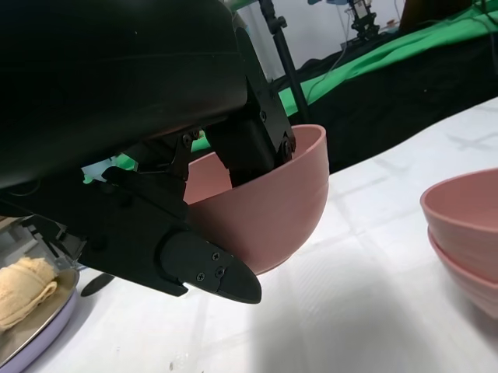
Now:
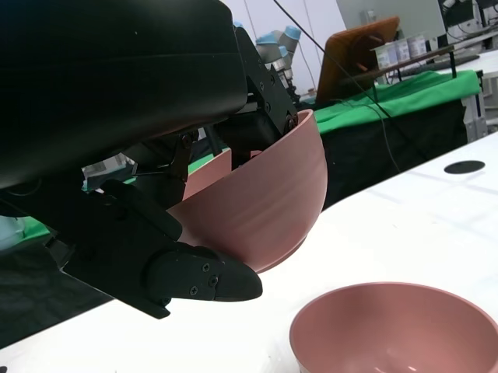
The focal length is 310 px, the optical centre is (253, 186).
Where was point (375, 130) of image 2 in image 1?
[479, 48]
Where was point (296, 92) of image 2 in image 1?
[376, 22]
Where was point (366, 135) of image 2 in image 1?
[468, 55]
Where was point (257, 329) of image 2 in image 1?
[355, 236]
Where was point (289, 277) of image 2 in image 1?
[386, 191]
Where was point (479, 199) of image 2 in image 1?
out of view
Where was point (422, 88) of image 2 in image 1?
out of view
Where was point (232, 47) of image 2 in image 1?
on the gripper
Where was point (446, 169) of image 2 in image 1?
out of view
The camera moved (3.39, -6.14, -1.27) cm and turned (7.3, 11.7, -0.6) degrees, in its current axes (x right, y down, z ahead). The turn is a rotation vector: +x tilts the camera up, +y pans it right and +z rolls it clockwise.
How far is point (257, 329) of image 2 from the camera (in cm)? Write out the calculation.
Match in image 1: (355, 236)
Lens distortion: small
Corrected for the turn = (355, 236) rotated by (-7.3, -11.7, 0.6) degrees = (289, 275)
Parallax in y = 275 − 329 = -54 px
Pixels from centre = 275 − 186 = 89 px
Depth = (focal length × move down − pixels from centre × move ahead) ÷ parallax = (310 × (-6.14) − 89 × (-1.27)) ÷ (-54) = (-1903.4 − (-113.03)) ÷ (-54) = -1790.37 ÷ (-54) = 33.2 cm
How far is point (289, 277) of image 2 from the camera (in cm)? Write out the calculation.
Match in image 1: (386, 191)
Lens distortion: small
Corrected for the turn = (386, 191) rotated by (-7.3, -11.7, 0.6) degrees = (317, 230)
Parallax in y = 230 − 277 = -47 px
Pixels from centre = 230 − 186 = 44 px
Depth = (focal length × move down − pixels from centre × move ahead) ÷ parallax = (310 × (-6.14) − 44 × (-1.27)) ÷ (-47) = (-1903.4 − (-55.88)) ÷ (-47) = -1847.52 ÷ (-47) = 39.3 cm
